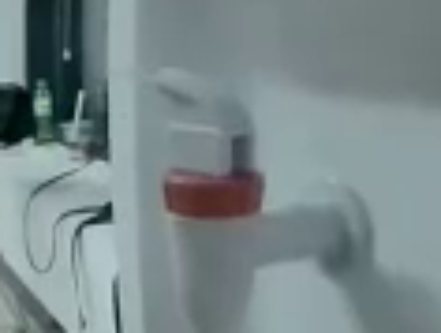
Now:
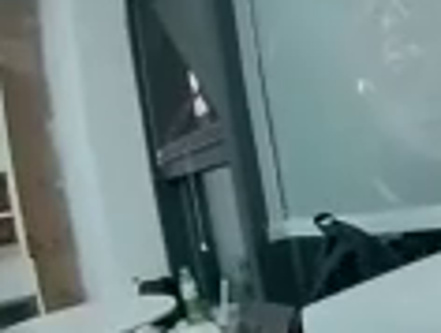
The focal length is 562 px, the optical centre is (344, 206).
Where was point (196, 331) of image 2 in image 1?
[42, 150]
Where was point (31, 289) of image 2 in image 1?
out of view
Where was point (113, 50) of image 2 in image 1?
out of view
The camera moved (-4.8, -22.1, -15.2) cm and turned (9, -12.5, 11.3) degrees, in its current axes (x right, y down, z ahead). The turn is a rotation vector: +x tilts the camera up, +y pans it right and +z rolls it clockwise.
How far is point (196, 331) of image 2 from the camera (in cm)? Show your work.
Match in image 1: (42, 150)
Lens distortion: too large to triangulate
Depth ≈ 223.9 cm
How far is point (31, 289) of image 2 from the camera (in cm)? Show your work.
Match in image 1: out of view, so can't triangulate
Depth ≈ 307.7 cm
